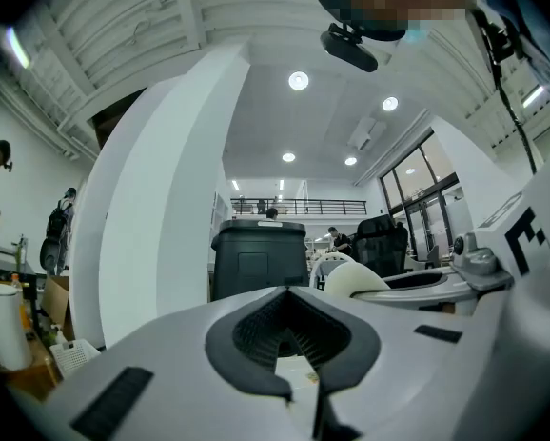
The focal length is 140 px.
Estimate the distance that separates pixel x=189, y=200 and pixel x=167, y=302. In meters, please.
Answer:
0.239 meters.
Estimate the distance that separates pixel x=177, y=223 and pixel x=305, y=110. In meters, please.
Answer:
5.030 meters.
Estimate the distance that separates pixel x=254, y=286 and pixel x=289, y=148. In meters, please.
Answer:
5.499 meters.
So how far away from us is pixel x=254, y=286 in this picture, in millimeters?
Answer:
669 millimeters.
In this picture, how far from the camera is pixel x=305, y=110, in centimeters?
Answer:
376.7 centimeters.
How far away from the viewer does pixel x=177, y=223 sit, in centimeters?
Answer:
28.9 centimeters.
